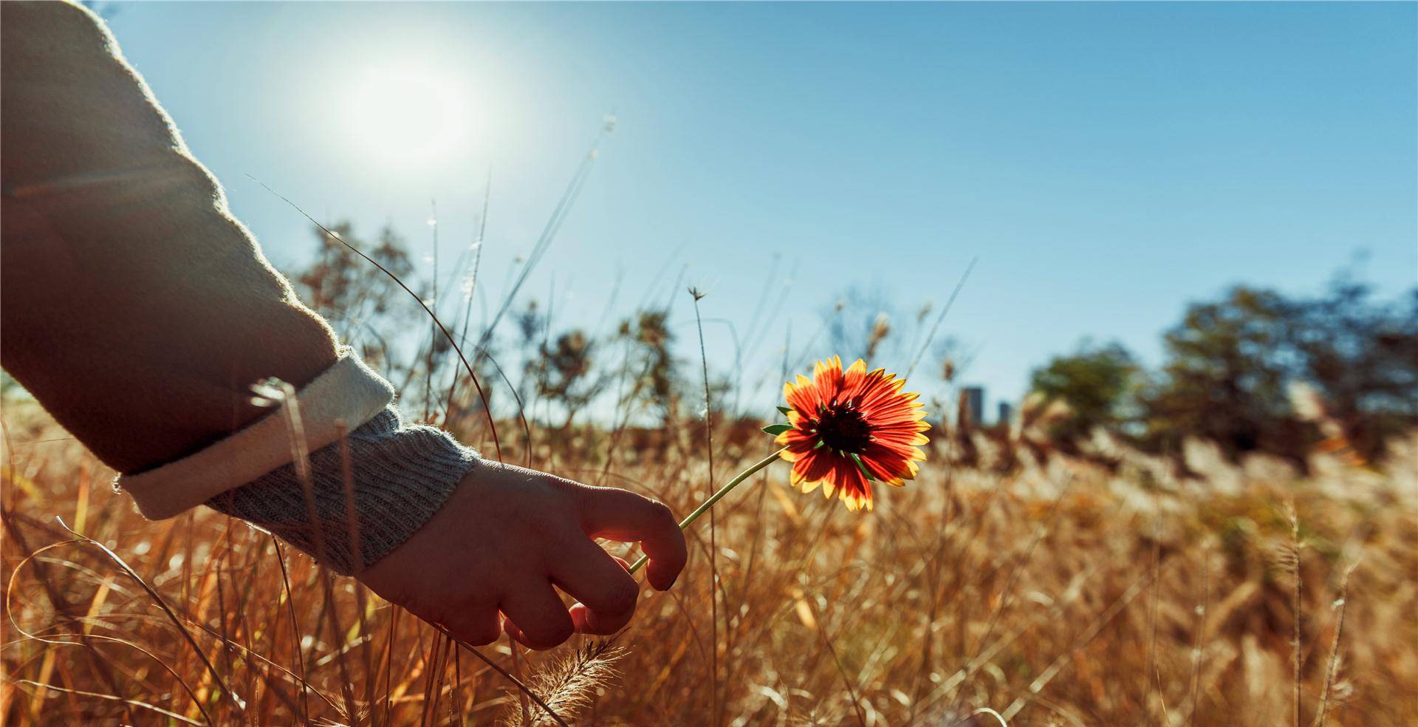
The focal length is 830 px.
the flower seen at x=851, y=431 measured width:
5 cm
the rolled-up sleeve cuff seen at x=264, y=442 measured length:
9 cm
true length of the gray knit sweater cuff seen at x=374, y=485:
9 cm
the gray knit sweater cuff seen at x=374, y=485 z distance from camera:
29 cm
